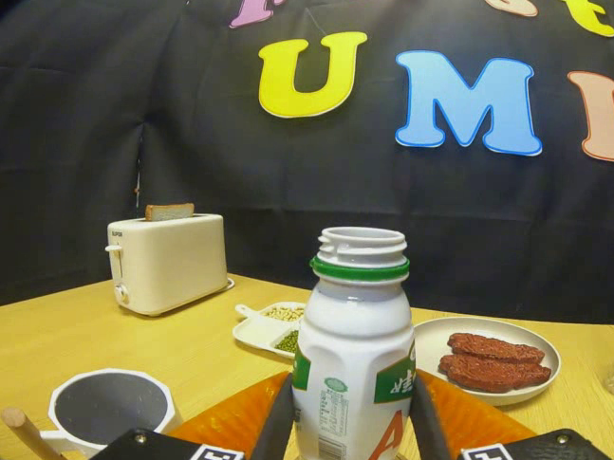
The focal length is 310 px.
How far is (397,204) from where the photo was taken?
0.688m

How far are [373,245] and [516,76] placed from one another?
2.507 feet

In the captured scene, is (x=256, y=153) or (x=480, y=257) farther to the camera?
(x=256, y=153)

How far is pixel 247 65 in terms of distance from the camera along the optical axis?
35.28 inches

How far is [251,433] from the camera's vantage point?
3.31 inches

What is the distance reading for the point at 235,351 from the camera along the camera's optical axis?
36.3cm

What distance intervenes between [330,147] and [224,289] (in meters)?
0.464

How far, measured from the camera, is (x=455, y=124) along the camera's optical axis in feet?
2.008

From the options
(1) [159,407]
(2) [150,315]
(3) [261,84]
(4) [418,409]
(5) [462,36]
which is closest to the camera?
(4) [418,409]

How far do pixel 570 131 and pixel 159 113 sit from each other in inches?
54.53

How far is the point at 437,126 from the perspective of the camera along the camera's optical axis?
632mm

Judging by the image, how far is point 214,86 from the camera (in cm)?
96.4

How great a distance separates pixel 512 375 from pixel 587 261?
0.521 metres

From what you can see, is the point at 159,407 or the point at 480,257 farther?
the point at 480,257

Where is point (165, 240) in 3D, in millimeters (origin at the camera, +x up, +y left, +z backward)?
(-17, 259, -527)

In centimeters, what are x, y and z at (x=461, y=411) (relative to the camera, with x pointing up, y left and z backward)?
(-7.8, -5.5, -8.7)

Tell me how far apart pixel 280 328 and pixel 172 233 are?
0.971ft

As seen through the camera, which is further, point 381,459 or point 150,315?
point 150,315

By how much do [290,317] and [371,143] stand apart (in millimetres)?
501

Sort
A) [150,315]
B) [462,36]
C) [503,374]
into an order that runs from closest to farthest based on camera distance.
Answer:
[503,374] < [150,315] < [462,36]

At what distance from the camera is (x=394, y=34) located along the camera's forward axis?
2.161 ft

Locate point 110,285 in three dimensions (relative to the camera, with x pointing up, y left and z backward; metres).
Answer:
(-0.149, 0.520, -0.683)

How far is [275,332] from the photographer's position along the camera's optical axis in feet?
1.273
